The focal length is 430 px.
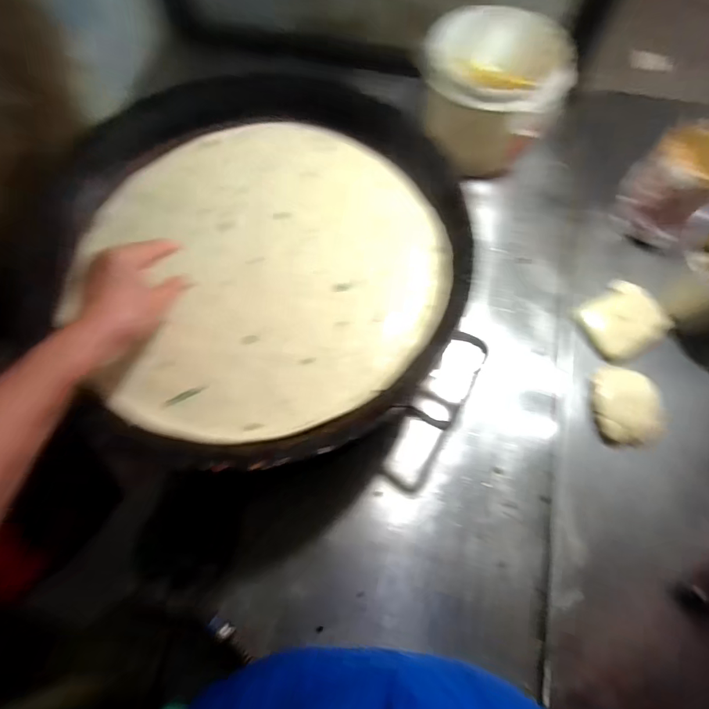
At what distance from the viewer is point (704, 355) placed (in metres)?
0.695

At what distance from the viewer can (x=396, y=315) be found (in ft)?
1.673

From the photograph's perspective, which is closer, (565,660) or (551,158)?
(565,660)

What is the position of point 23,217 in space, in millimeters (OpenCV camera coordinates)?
(-498, -206, 649)

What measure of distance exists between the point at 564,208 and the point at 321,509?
0.607m

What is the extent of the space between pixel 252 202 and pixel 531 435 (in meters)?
0.489

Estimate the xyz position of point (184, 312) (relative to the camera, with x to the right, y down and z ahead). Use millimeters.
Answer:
(-196, -48, 498)

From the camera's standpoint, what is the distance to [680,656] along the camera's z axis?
1.474ft

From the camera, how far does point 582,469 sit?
1.775 feet

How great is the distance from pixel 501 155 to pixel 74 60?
0.697 meters

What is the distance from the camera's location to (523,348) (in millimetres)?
623

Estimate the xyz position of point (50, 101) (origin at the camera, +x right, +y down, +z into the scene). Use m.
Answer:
(-0.458, -0.382, 0.650)

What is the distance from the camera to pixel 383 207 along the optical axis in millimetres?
564

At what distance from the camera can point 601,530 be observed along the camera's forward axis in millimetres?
514

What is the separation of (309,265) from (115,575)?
1.376 ft

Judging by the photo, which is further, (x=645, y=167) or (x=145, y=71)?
(x=145, y=71)

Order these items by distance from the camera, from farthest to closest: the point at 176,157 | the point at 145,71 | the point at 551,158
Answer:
the point at 145,71, the point at 551,158, the point at 176,157

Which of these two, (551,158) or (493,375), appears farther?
(551,158)

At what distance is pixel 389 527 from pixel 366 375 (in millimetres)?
200

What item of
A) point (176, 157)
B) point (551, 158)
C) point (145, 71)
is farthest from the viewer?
point (145, 71)

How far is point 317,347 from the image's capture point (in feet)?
1.666

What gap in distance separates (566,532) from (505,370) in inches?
8.62

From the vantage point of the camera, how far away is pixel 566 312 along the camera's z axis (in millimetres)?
632
